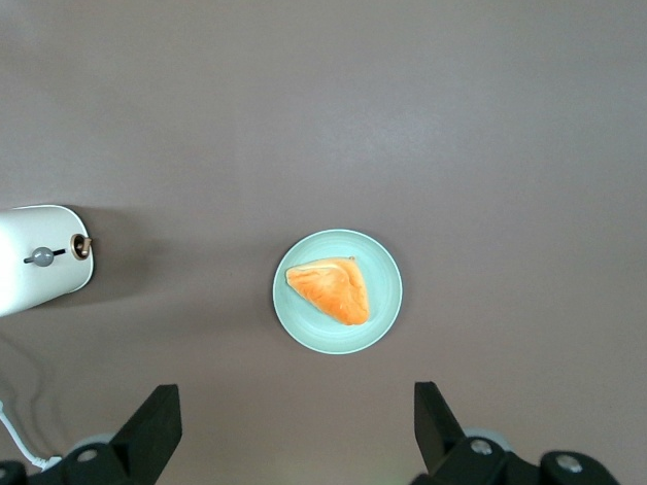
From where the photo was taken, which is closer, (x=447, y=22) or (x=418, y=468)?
(x=447, y=22)

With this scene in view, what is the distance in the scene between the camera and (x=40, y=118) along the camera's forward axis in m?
0.592

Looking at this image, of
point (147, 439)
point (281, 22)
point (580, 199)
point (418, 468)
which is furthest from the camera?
point (418, 468)

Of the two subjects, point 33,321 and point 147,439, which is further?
point 33,321

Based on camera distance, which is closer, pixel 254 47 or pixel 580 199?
pixel 254 47

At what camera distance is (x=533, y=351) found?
0.656 meters

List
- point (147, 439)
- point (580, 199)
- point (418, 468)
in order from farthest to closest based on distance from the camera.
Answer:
point (418, 468), point (580, 199), point (147, 439)

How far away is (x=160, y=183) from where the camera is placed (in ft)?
1.995

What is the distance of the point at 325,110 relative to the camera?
1.958 feet

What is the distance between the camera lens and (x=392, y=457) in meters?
0.680

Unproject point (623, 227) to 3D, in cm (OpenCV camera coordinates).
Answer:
(48.2, -2.5, 62.8)

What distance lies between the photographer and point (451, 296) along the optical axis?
64.0cm

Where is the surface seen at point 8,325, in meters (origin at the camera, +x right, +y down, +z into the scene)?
(-0.507, 0.135, 0.636)

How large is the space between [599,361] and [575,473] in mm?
725

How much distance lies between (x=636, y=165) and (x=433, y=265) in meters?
0.354

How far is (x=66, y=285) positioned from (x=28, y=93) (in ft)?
0.966

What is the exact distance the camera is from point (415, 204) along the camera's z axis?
618mm

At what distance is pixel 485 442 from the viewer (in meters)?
0.093

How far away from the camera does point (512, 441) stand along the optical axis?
67.9 cm

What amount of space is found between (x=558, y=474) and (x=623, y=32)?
2.419 ft

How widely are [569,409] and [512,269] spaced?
10.76 inches

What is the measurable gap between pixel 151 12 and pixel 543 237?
0.686 m

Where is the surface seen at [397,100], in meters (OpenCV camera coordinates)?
(0.111, -0.214, 0.596)
